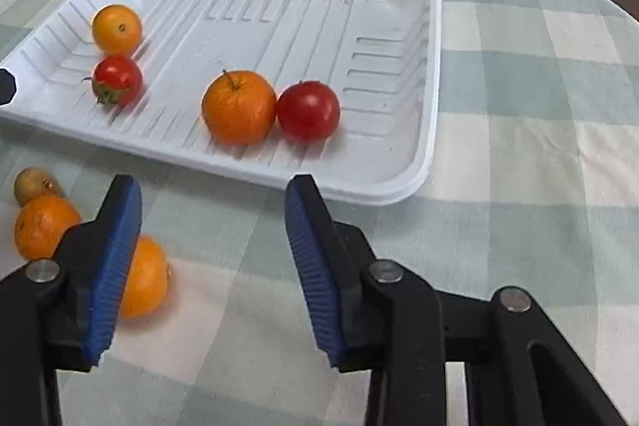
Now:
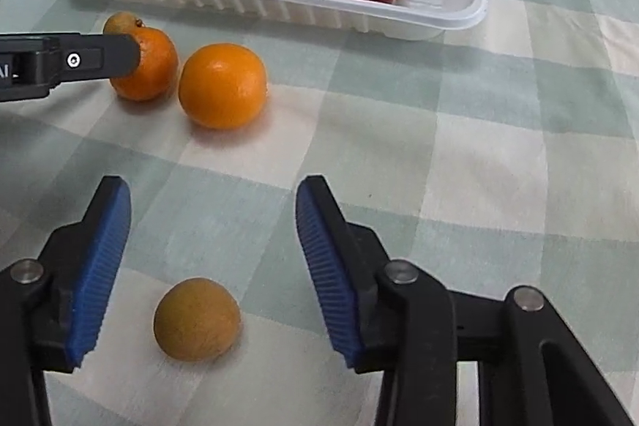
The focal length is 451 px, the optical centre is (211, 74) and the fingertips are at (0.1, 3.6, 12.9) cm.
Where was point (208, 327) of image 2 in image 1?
out of view
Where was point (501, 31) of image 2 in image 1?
[455, 168]
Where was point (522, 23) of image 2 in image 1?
[482, 150]
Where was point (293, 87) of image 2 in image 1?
[203, 265]
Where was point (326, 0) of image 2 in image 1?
[244, 155]
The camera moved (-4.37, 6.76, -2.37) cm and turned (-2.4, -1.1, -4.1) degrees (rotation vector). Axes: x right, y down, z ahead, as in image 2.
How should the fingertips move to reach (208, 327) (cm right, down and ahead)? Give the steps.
Same point in image 1: out of view, so can't triangulate
Depth by eye ~ 12.1 cm
Right of the camera ~ -0.1 cm
Down from the camera ~ 7.7 cm
Offset = (right, down, depth) - fingertips = (-0.1, 7.7, 12.1) - (0.1, 3.6, 12.9) = (-0.2, 4.1, -0.8) cm
Between the fingers? no
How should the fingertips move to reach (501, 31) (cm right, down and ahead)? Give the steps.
Same point in image 1: (455, 168)
Lens distortion: too large to triangulate
Depth by eye ~ 20.8 cm
Right of the camera ~ 15.8 cm
Down from the camera ~ -2.3 cm
Offset = (right, down, depth) - fingertips = (15.8, -2.3, 20.8) - (0.1, 3.6, 12.9) = (15.7, -5.9, 7.9) cm
Between the fingers? no
